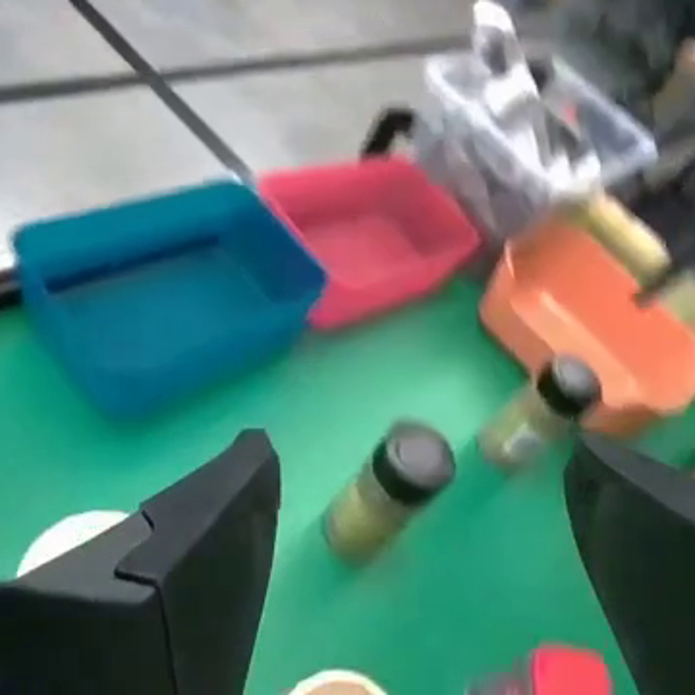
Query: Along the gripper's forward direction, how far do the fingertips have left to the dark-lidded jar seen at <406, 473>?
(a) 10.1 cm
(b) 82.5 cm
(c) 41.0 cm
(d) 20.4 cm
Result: (d) 20.4 cm
